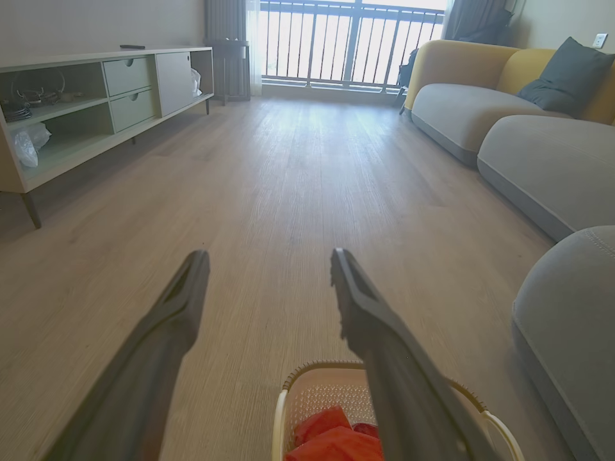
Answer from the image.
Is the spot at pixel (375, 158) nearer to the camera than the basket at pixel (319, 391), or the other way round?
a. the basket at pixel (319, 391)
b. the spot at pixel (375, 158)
a.
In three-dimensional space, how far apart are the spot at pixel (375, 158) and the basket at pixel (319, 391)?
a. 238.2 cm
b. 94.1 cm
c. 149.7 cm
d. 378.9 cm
c.
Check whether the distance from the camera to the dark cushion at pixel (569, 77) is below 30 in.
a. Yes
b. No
b.
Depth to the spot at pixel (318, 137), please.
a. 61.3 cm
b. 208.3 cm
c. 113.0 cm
b.
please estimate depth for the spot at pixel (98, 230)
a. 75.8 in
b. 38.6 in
b.
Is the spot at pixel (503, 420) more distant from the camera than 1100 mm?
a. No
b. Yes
a.
